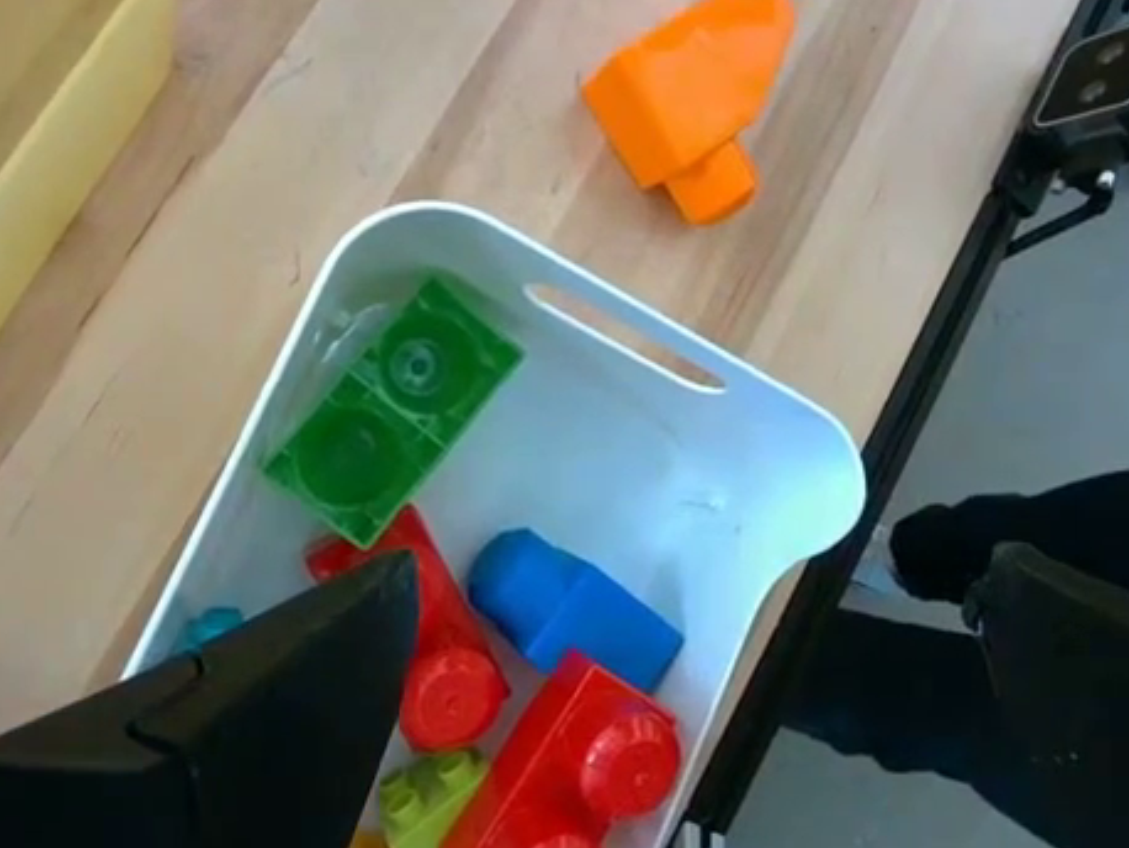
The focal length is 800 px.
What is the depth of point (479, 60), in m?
0.24
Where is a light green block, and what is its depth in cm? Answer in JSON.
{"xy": [427, 790], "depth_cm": 21.5}
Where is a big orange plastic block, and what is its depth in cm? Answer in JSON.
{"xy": [679, 89], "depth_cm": 23.0}
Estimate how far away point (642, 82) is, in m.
0.23
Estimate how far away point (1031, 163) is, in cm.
31.5
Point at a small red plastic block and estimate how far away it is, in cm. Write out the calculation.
Location: (585, 765)
Edges: (500, 752), (609, 825)
Size in pixels = √((609 - 500)² + (825 - 752)²) = 131 px
True size ≈ 3.3 cm
Distance from the camera = focal length · true size / size in pixels = 800 · 3.3 / 131 = 20.2 cm
